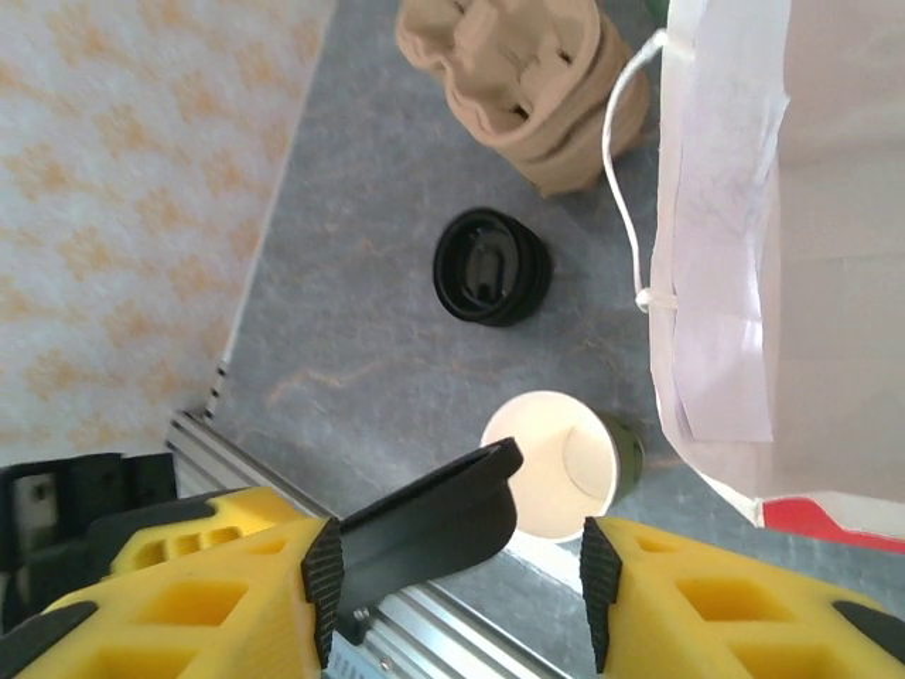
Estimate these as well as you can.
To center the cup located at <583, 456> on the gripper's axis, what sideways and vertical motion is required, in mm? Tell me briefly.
Move 95 millimeters right and 194 millimeters down.
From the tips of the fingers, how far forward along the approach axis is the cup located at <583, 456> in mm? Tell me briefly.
Still 269 millimeters.
